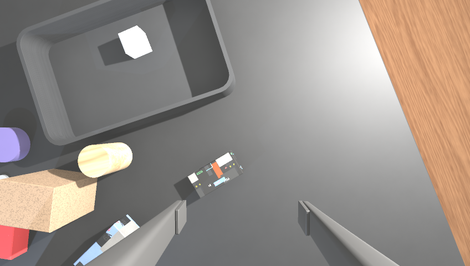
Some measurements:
in-plane offset from the gripper's centerline to the box located at (108, 239) (centimeters): 18.0 left; 10.1 down
the tray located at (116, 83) gripper-relative location (centimeters): 18.7 left; 11.6 up; 21.6 forward
fingertip aim correction toward the block located at (13, 241) (centimeters): 33.0 left; 11.5 down
